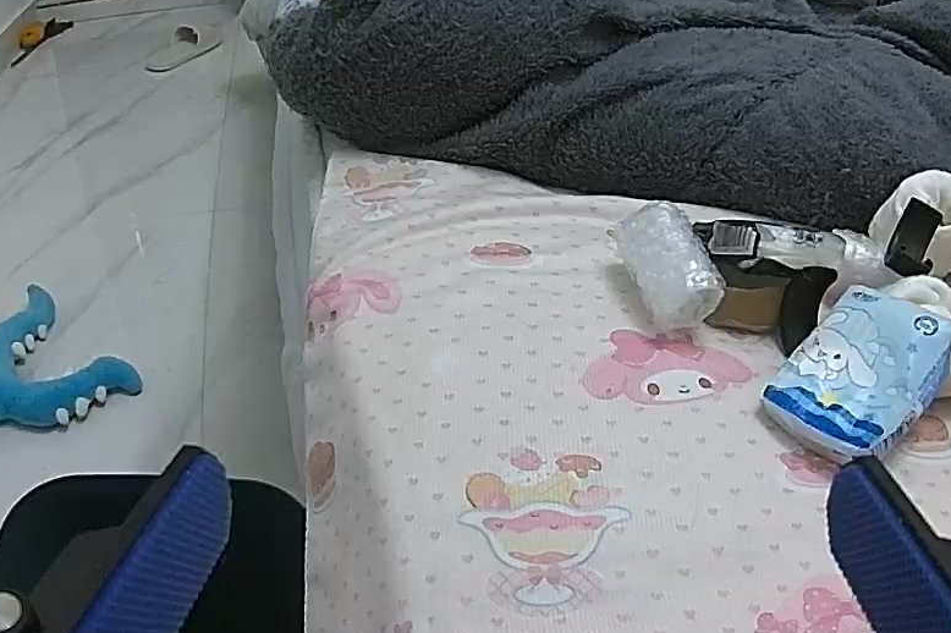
### Would shoving the blue tissue pack rightward bring it closer to the middle of the picture?
no

### Suppose two copies of the blue tissue pack slid sideways at the same speed in opposite directions. Which way, left or right, is the one that exits the photo first going?
right

### Of left or right, which half of the picture lacks the bubble-wrap roll?
left

### If the items were listed from top to bottom as they appear in the image, would the blue tissue pack come after the bubble-wrap roll?
yes

### If the robot shifts sideways to the camera's left, does it go away from or toward the bubble-wrap roll?
away from

